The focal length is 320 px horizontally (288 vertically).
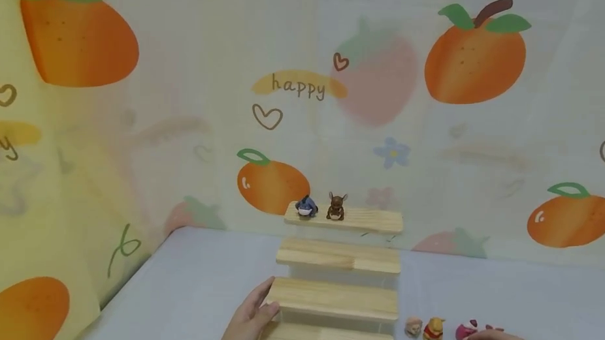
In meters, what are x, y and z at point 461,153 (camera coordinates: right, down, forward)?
(0.291, -0.033, 0.546)

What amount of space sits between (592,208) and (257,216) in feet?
2.27

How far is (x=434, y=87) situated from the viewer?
1.550 feet

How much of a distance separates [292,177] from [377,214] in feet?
0.66

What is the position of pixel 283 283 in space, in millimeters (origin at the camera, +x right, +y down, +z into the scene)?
(-29, 202, 522)

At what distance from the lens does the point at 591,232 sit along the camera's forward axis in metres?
0.57

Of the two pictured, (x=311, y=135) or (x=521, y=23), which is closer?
(x=521, y=23)

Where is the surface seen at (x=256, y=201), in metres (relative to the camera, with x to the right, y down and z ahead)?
(-0.099, 0.077, 0.719)

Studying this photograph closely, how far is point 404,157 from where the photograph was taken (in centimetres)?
56.7

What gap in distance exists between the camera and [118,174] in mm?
607

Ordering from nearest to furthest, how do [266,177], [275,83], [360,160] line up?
[275,83]
[360,160]
[266,177]

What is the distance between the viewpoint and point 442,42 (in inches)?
16.92

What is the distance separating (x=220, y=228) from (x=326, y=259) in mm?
374

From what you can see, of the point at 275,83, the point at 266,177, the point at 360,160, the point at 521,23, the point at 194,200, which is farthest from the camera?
the point at 194,200

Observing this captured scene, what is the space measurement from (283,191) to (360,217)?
0.661ft

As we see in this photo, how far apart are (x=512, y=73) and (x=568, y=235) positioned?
0.41 m

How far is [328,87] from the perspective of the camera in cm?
51.7

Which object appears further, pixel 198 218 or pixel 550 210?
pixel 198 218

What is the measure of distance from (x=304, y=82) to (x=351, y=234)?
1.280 feet

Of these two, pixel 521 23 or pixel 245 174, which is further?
pixel 245 174

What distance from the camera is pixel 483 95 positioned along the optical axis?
1.548ft

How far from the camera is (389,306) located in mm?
482

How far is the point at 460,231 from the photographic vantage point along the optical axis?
0.66m
